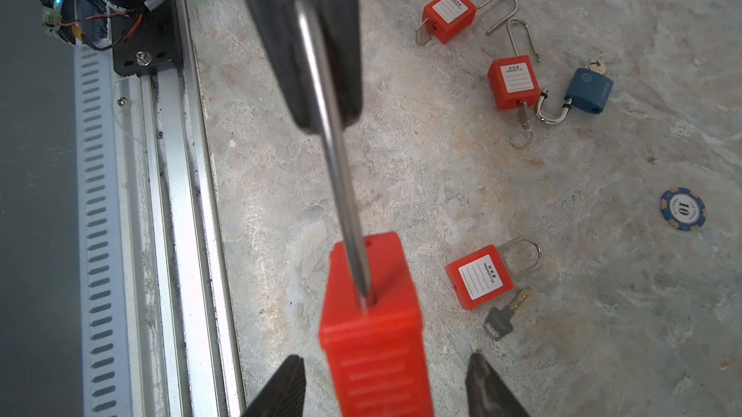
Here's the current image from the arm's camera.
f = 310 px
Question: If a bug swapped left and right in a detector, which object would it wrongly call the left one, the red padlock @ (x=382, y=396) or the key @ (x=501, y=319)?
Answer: the key

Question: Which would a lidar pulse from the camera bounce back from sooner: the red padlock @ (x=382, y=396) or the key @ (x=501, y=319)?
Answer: the red padlock

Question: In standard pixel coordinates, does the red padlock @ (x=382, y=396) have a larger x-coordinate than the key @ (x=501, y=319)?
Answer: no

